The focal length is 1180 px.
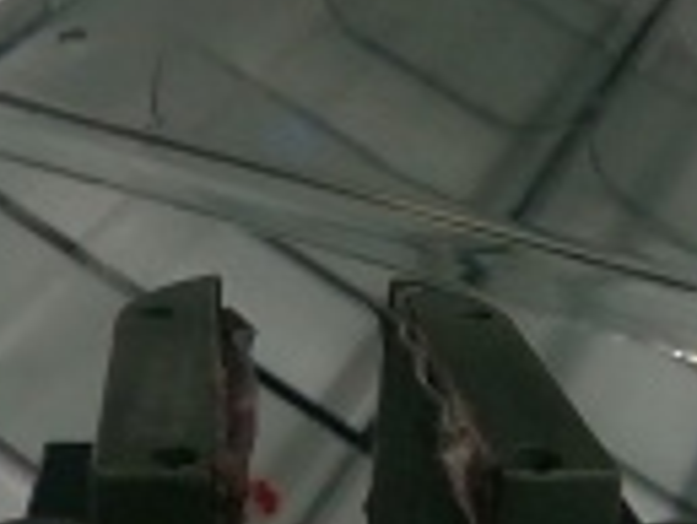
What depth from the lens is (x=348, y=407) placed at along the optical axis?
0.586 feet

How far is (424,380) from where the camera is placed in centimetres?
9.1

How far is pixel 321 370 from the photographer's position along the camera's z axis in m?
0.182

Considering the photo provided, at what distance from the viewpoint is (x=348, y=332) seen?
0.620 feet

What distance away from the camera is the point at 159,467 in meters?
0.076

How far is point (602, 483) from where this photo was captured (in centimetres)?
7.6

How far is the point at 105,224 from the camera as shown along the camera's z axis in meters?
0.187
